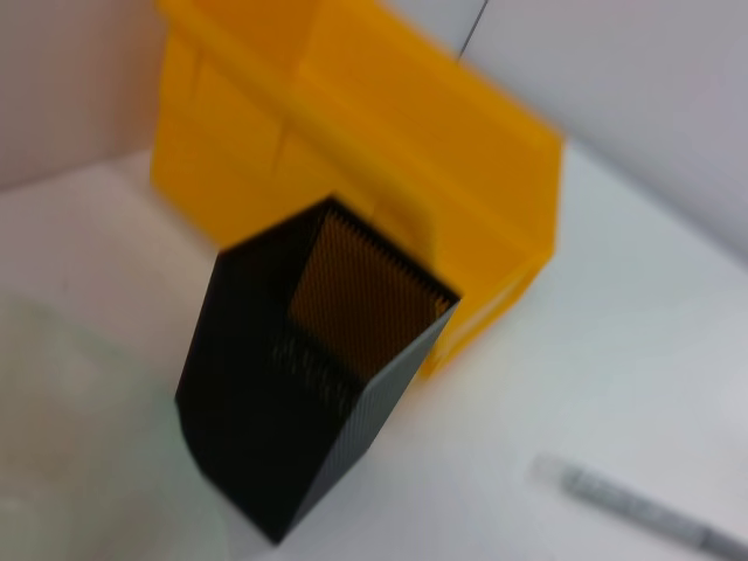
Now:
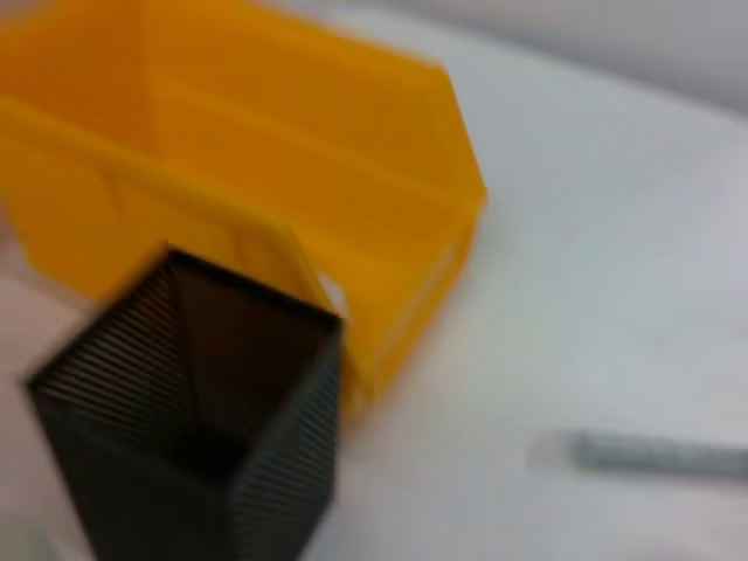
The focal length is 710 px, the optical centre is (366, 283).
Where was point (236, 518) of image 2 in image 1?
[358, 412]
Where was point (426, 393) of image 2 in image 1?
[455, 394]
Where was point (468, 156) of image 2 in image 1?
[553, 212]
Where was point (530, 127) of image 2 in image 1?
[579, 212]
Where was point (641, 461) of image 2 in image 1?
[619, 504]
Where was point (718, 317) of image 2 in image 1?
[700, 417]
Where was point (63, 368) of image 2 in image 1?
[243, 259]
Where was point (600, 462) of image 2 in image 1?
[585, 495]
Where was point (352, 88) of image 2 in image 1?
[477, 125]
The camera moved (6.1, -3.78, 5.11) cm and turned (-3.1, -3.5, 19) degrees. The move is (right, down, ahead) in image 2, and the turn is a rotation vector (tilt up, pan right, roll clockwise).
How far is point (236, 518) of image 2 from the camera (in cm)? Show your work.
In image 1: (358, 412)
Lens distortion: small
Corrected for the turn = (358, 412) rotated by (3.1, 3.5, -19) degrees = (436, 362)
Parallax in x = 436 - 236 = 200 px
Pixels from centre = 436 - 366 = 70 px
Depth = (focal length · move right - pixels from centre · move ahead) / parallax = (710 · 6.1 - 70 · 5.11) / 200 = (4331 - 357.7) / 200 = 3973.3 / 200 = 19.9 cm
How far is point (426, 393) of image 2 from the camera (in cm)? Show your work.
In image 1: (455, 394)
Lens distortion: small
Corrected for the turn = (455, 394) rotated by (3.1, 3.5, -19) degrees = (523, 314)
Parallax in x = 523 - 426 = 97 px
Pixels from centre = 523 - 366 = 157 px
Depth = (focal length · move right - pixels from centre · move ahead) / parallax = (710 · 6.1 - 157 · 5.11) / 97 = (4331 - 802.27) / 97 = 3528.73 / 97 = 36.4 cm
